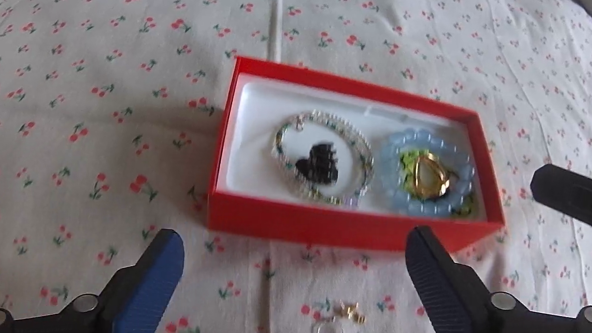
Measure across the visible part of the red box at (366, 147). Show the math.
Physical span ≈ 10.6 cm
Edge pixels: (349, 246), (377, 85)
Span in the image = √((377 - 349)² + (246 - 85)²) = 163 px
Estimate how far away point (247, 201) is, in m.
0.159
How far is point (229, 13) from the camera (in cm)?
30.0
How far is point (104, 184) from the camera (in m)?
0.190
